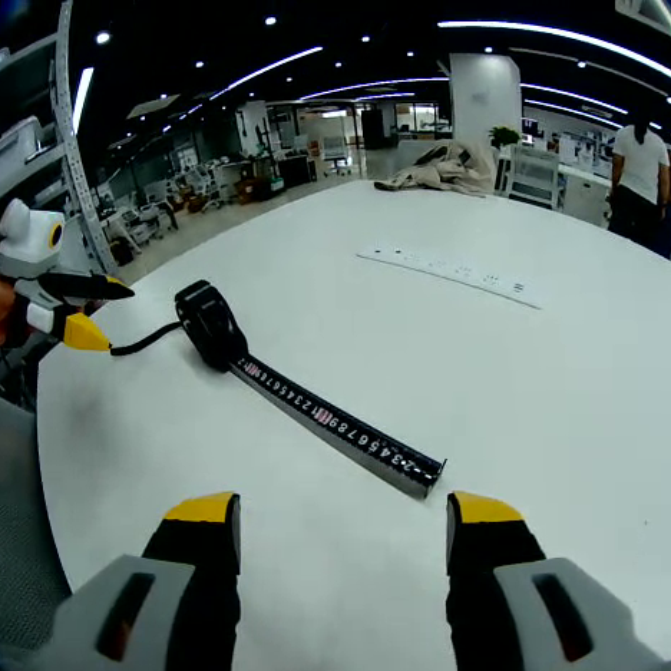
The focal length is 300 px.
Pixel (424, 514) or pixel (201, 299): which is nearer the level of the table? Pixel (424, 514)
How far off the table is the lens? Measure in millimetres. 210 mm
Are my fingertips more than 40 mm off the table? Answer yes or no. Yes
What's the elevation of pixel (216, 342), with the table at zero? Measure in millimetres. 38 mm
